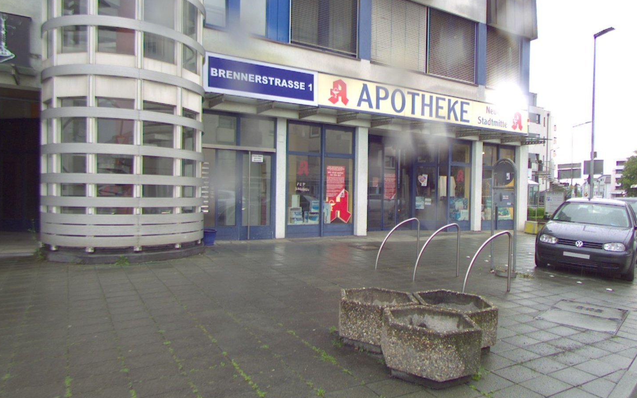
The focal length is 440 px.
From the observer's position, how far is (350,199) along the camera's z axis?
12.8 m

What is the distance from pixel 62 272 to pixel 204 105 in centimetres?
492

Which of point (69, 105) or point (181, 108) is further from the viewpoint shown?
point (69, 105)

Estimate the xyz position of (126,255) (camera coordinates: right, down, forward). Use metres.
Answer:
(-3.21, 0.90, 7.43)

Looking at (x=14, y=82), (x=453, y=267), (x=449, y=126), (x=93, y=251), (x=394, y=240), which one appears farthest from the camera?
(x=449, y=126)

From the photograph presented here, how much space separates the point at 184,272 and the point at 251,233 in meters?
4.35

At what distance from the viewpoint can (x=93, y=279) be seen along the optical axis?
6.29 metres

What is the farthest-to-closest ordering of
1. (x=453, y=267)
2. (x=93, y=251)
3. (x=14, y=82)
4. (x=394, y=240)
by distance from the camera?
1. (x=394, y=240)
2. (x=14, y=82)
3. (x=453, y=267)
4. (x=93, y=251)

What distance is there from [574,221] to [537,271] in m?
1.84

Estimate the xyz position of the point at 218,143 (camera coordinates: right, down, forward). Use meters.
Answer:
(-2.73, -1.45, 12.10)

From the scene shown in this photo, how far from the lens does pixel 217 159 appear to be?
416 inches

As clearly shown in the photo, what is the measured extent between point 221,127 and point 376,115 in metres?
4.34

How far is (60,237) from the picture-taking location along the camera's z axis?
8.86 meters

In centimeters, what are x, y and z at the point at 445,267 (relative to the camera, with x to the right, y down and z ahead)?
(233, 120, 795)

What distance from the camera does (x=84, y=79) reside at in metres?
7.41

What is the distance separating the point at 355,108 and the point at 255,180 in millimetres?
3473

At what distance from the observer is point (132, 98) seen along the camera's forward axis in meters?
7.60

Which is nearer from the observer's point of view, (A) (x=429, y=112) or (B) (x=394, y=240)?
(B) (x=394, y=240)

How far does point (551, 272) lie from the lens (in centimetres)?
810

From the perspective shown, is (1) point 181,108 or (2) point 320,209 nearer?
(1) point 181,108

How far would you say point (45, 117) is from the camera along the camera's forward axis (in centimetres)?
771

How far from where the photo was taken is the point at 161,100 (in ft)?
25.7

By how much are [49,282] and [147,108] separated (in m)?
4.15
